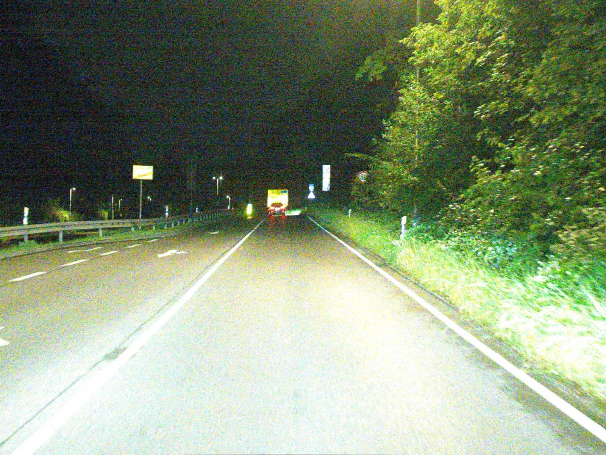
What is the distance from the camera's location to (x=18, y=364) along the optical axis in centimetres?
1173

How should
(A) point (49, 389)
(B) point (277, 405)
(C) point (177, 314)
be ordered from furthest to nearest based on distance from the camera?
(C) point (177, 314)
(A) point (49, 389)
(B) point (277, 405)

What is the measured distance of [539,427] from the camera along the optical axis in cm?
873

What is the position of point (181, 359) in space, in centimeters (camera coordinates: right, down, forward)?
(-115, 123, 1221)

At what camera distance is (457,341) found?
14.1m

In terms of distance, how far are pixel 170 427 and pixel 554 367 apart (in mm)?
4465

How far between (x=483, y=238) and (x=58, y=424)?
1472cm

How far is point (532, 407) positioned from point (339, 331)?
218 inches

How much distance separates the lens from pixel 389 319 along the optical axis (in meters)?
16.5

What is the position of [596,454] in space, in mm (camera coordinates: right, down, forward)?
(1762, 1354, 7833)

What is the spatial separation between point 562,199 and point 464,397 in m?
5.88

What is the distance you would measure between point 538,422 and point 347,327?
6.55m

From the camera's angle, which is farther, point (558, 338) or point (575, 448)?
point (558, 338)

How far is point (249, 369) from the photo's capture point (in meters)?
11.6

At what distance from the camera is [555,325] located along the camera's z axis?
475 inches

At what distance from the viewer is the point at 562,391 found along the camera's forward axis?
1048cm

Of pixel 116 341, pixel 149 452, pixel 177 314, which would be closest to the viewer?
pixel 149 452

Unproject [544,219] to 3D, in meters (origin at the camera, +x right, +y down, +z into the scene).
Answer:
(3.49, -0.11, 18.84)

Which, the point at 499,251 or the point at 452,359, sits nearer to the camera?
the point at 452,359

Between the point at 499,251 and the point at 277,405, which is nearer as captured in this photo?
the point at 277,405

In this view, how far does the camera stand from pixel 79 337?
46.2 feet

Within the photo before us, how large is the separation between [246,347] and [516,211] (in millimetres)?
7610

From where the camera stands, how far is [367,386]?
34.6 ft
